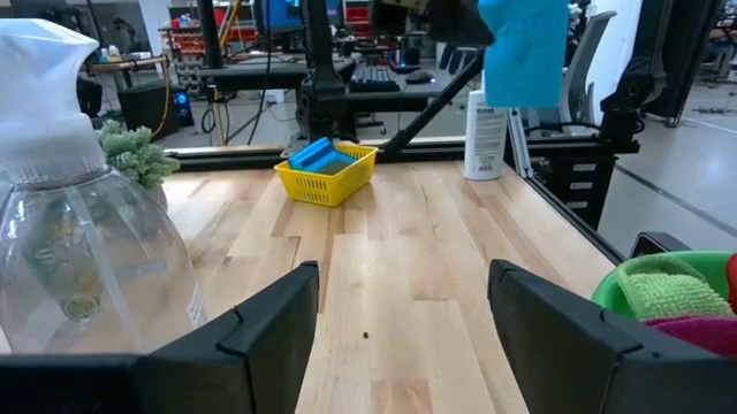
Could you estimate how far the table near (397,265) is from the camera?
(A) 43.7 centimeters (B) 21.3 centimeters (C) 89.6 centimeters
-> (A) 43.7 centimeters
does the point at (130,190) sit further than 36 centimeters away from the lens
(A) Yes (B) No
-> (B) No
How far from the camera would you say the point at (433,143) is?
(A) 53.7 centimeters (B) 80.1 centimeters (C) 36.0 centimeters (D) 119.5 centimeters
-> (B) 80.1 centimeters
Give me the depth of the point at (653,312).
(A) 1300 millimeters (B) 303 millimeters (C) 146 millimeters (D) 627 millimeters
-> (C) 146 millimeters
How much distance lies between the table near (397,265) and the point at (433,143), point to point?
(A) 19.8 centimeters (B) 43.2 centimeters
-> (B) 43.2 centimeters
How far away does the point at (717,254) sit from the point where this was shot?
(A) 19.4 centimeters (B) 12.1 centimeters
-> (A) 19.4 centimeters
